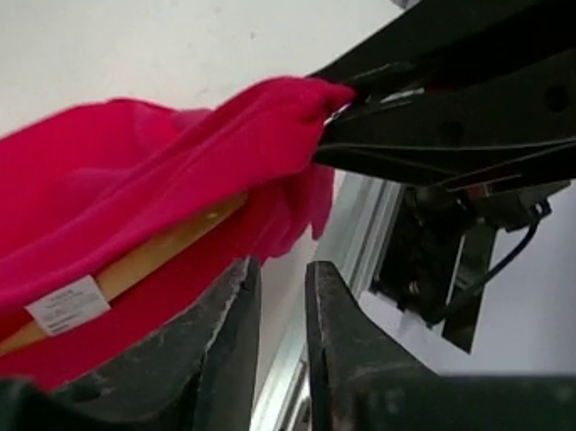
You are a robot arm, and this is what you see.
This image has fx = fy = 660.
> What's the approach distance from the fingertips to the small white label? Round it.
About 4 cm along the axis.
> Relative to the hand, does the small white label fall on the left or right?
The small white label? left.
